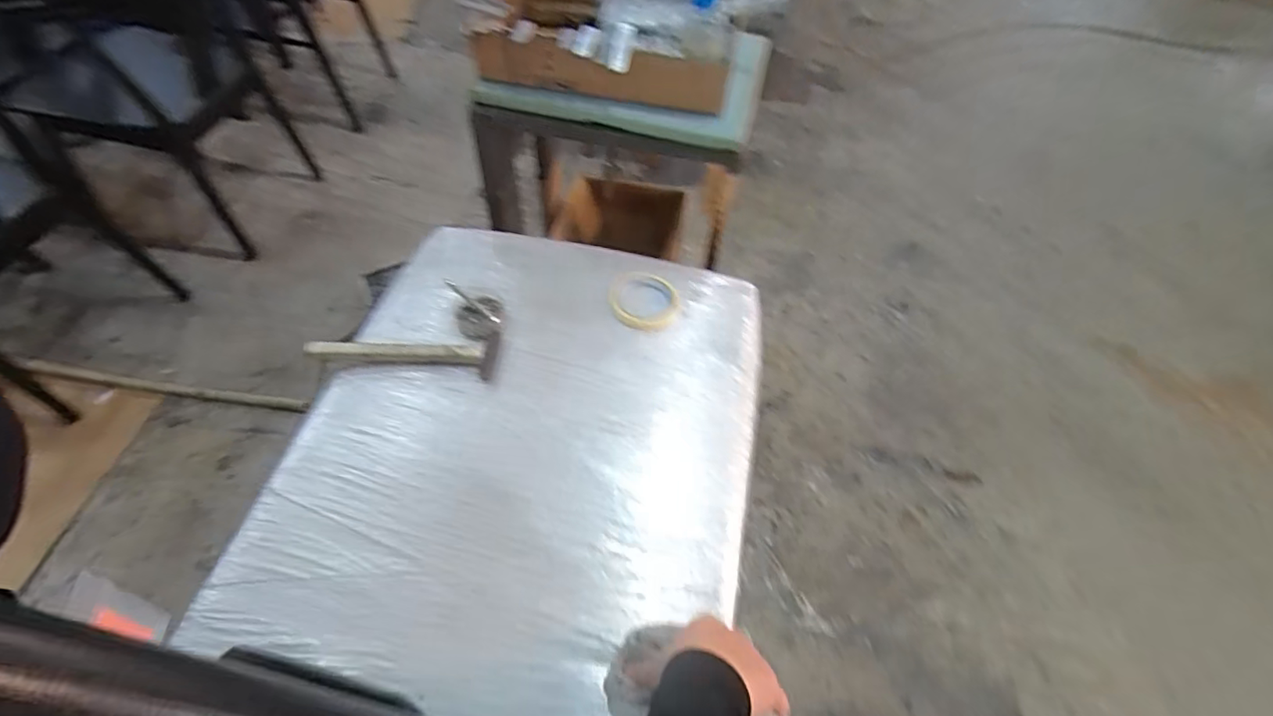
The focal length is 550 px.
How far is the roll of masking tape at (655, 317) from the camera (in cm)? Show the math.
Edges: (608, 301), (680, 301)
Physical size ≈ 9.7 cm
Apparent size = 680 - 608 = 72 px
Depth = focal length * physical size / apparent size = 550 * 9.7 / 72 = 74.1 cm
